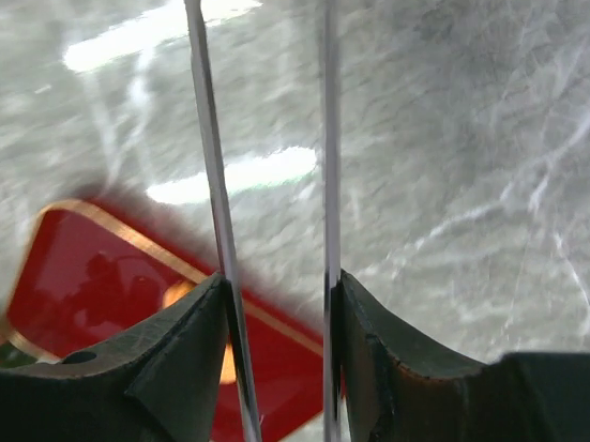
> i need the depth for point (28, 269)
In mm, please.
303 millimetres
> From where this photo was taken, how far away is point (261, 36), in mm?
199 millimetres
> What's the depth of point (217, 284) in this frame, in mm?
131 millimetres
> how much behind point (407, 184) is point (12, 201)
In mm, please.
51 millimetres
